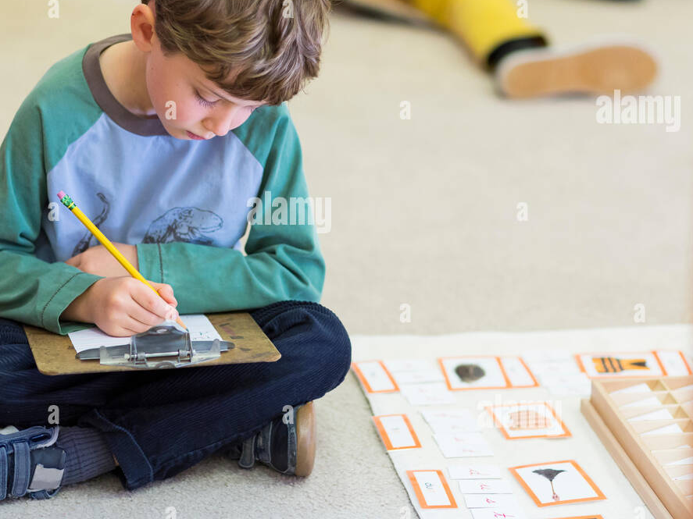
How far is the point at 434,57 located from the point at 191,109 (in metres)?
1.49

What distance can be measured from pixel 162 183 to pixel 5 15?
1.53m

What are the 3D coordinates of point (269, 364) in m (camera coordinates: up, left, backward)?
(-0.11, 0.08, -1.22)

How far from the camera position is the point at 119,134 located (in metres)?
1.22

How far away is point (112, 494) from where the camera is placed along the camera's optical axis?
1206 mm

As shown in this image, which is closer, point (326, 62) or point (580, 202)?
point (580, 202)

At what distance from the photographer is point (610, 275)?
5.76ft

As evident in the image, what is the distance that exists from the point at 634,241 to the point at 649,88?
65 centimetres

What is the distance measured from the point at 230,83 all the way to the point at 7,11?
1.72 metres

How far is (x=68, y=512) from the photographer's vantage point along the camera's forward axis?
1173 millimetres

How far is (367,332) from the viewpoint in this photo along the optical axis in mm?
1559

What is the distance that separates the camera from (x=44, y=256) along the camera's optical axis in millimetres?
1285

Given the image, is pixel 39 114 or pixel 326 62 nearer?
pixel 39 114

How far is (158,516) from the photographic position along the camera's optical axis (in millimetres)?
1180

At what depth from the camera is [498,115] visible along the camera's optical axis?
2.30 metres

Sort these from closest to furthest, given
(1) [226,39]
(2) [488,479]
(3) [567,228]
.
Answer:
(1) [226,39], (2) [488,479], (3) [567,228]

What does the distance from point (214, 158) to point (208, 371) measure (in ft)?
0.74

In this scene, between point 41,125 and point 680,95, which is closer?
point 41,125

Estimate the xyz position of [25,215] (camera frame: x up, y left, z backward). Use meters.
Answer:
(0.05, 0.33, -1.22)

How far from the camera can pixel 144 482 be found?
3.94 ft

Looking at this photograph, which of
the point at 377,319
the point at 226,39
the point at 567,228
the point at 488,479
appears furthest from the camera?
the point at 567,228

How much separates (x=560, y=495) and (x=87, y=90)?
646 mm

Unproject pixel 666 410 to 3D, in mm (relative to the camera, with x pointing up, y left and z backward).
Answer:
(-169, -357, -1353)
